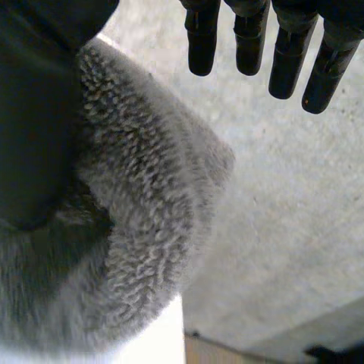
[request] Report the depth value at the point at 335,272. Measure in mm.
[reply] 839 mm.
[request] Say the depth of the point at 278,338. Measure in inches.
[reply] 41.6 in.
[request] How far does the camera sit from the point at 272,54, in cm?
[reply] 49.6 cm.
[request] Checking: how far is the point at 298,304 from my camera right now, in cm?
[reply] 93.3 cm.
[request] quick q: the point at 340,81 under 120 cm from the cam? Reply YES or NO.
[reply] YES.
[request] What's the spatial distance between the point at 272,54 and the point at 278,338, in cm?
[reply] 97.6 cm.
